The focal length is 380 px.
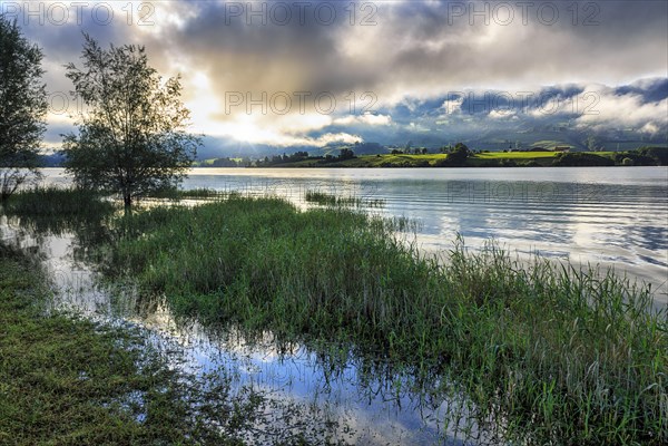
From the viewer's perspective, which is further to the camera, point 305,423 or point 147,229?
point 147,229

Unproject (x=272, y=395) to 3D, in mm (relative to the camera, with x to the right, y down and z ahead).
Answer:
(-1035, 2880, 6371)

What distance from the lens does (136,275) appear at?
1365cm

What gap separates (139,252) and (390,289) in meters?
12.1

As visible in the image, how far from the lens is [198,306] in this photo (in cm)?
1045

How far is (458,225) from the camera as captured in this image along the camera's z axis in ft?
86.7

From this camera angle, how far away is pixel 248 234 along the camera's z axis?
16953mm

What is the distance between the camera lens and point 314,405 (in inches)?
242

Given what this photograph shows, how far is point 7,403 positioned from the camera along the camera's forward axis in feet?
18.2

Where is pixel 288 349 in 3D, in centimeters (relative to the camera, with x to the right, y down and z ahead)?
(-97, 273, 822)

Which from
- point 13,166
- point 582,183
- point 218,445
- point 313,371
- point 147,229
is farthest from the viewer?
point 582,183

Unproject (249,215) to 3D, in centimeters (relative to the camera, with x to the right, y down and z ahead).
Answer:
(-502, -43, 2273)

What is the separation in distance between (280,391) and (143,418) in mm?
2097

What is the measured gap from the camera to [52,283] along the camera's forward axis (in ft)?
41.0

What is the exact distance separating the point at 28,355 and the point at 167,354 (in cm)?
242

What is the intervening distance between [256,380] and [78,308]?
631 centimetres

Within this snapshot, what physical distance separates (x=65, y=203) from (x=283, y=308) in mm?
33760

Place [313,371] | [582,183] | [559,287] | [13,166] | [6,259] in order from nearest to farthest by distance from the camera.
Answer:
[313,371] → [559,287] → [6,259] → [13,166] → [582,183]

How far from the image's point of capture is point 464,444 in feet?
17.0

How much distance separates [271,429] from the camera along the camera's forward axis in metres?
5.41

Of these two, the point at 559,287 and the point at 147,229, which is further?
the point at 147,229

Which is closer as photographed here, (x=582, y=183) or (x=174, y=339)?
(x=174, y=339)

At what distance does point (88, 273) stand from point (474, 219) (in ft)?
84.1
